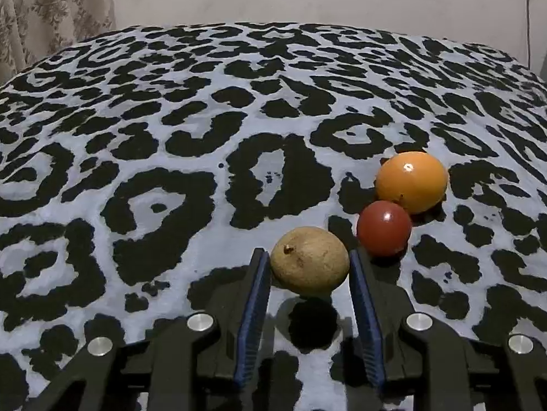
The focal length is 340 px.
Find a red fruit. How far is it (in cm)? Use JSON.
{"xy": [383, 228], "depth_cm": 16.7}
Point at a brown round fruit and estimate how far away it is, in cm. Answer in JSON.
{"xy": [310, 261], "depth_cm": 11.3}
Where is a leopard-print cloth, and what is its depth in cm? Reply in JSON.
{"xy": [93, 193], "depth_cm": 18.2}
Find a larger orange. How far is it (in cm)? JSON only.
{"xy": [411, 181], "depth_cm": 18.4}
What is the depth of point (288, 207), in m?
0.196
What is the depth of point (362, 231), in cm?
17.2
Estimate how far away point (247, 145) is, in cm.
22.5
